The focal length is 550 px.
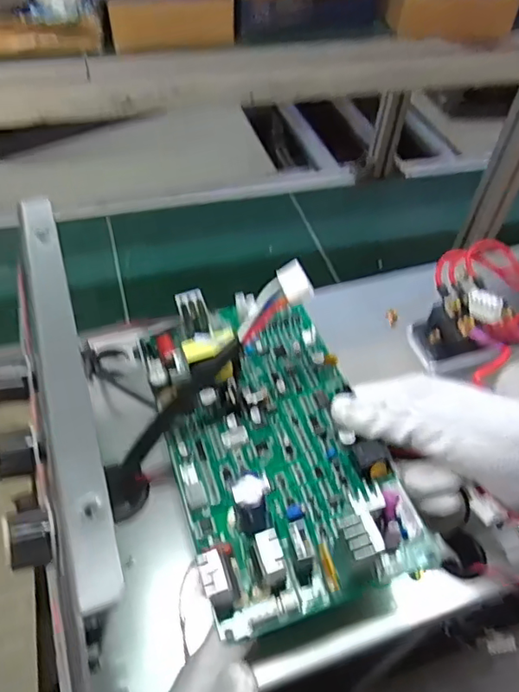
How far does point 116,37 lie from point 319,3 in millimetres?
233

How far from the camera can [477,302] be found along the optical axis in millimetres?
361

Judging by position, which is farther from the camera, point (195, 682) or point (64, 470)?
point (195, 682)

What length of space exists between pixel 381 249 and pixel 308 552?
0.779 meters

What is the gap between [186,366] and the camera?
33.6 cm

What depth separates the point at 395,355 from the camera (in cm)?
44.2

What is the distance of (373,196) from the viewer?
121.4cm

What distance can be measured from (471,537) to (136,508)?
0.206m

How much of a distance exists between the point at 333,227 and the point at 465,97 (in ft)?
1.524

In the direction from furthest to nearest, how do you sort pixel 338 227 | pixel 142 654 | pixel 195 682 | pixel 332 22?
pixel 338 227 > pixel 332 22 > pixel 142 654 > pixel 195 682

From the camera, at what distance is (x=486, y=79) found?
4.128 ft

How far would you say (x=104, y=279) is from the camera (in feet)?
3.013

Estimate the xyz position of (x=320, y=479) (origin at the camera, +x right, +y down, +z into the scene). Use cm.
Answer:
(3.5, 7.6, 31.5)

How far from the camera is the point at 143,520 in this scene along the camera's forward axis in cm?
34.4

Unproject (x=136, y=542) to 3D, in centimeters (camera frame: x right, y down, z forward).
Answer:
(-7.6, 12.1, 34.0)

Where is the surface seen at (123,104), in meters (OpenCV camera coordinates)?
(-0.152, -0.270, 0.616)

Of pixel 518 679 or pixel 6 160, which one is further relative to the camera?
pixel 6 160

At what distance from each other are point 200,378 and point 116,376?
0.078m

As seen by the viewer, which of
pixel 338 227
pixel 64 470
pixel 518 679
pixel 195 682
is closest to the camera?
pixel 64 470

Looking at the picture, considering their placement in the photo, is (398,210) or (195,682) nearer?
(195,682)

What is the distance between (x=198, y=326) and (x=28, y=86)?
392 mm

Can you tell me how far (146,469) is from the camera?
350 millimetres

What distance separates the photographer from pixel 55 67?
22.50 inches
